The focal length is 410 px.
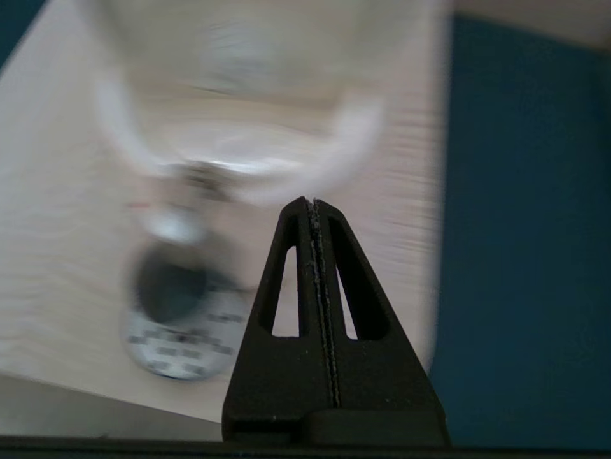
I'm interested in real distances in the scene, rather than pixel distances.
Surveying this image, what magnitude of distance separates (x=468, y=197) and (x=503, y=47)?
1.784ft

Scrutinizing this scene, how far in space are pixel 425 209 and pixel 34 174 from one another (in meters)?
0.531

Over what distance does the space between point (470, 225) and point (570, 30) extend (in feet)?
2.410

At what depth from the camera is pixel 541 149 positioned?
1.096 metres

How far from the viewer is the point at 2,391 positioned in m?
1.039

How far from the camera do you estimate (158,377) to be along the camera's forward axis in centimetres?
44.4

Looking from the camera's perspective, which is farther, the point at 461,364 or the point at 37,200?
the point at 461,364

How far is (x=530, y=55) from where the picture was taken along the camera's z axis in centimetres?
123.8

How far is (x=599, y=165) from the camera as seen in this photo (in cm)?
110.5

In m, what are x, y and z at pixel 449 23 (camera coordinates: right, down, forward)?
(0.411, -0.596, 1.228)

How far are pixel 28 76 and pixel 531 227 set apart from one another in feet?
3.412

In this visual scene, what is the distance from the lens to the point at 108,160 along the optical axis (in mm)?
542

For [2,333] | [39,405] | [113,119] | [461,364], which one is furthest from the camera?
[39,405]

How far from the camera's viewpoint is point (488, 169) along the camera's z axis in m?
1.042

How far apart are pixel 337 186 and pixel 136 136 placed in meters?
0.339

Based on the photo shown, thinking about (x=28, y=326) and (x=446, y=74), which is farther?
(x=446, y=74)

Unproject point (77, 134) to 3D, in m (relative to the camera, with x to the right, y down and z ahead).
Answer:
(-0.319, -0.132, 0.550)

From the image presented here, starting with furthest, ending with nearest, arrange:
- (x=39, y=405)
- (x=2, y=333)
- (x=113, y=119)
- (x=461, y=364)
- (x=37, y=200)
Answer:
(x=39, y=405), (x=461, y=364), (x=37, y=200), (x=2, y=333), (x=113, y=119)

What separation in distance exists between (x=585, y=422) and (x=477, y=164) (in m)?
0.582

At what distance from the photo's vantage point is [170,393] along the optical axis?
0.441 metres

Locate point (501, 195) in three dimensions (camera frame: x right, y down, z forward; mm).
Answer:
(461, -81, 1016)

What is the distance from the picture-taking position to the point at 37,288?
45.8 centimetres

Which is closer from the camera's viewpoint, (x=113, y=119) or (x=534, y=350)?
(x=113, y=119)
